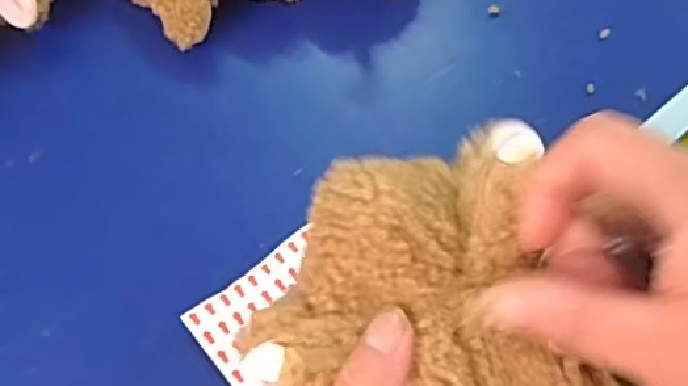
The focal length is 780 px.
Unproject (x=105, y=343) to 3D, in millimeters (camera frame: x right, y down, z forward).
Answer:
(-120, 76, 390)

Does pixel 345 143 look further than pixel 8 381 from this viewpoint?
Yes

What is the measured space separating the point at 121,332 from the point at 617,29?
0.331 meters

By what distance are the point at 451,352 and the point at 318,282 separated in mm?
53

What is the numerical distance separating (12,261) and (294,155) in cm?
16.2

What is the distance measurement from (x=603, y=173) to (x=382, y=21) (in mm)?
276

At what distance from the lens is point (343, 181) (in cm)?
28.0

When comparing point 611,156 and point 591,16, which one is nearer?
point 611,156

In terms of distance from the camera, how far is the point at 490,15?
0.479 m

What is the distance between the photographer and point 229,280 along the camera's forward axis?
406 millimetres

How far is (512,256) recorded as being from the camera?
0.259m

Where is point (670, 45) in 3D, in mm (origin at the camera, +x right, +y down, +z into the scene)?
(191, -86, 456)

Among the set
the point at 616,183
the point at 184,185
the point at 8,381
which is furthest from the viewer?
the point at 184,185

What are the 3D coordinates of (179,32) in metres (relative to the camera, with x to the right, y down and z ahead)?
(-0.096, -0.094, 0.461)

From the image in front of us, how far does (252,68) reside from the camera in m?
0.472

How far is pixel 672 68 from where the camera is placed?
1.473 feet

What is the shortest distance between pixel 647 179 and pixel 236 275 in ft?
0.778

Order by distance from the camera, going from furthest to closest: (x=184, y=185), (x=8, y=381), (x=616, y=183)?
(x=184, y=185) > (x=8, y=381) > (x=616, y=183)

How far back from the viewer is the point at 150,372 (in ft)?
1.258

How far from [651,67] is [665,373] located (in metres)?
0.272

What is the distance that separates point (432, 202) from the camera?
27.2 centimetres

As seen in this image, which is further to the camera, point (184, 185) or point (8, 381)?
point (184, 185)

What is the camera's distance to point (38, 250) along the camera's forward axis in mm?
417
